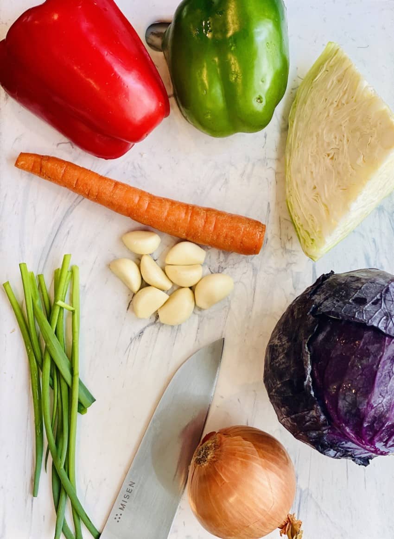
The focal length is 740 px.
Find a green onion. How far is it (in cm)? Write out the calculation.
Location: (59, 351)
Endpoints: (34, 299), (87, 407)
Apparent size = sqrt((87 - 34)^2 + (407 - 299)^2) = 120 px
Physical size ≈ 8.4 cm
Depth = focal length * physical size / apparent size = 740 * 8.4 / 120 = 51.8 cm
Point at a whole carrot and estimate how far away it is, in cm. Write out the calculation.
Location: (151, 207)
Endpoints: (17, 159), (261, 246)
Apparent size = sqrt((261 - 17)^2 + (246 - 159)^2) = 259 px
Physical size ≈ 18.6 cm
Depth = focal length * physical size / apparent size = 740 * 18.6 / 259 = 53.1 cm
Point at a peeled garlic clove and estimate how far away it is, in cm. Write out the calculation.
Location: (186, 254)
Endpoints: (166, 256), (205, 253)
Apparent size = sqrt((205 - 166)^2 + (256 - 253)^2) = 39 px
Physical size ≈ 2.9 cm
Depth = focal length * physical size / apparent size = 740 * 2.9 / 39 = 55.0 cm
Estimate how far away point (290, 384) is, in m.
0.459
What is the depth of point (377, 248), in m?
0.545
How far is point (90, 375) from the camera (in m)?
0.534
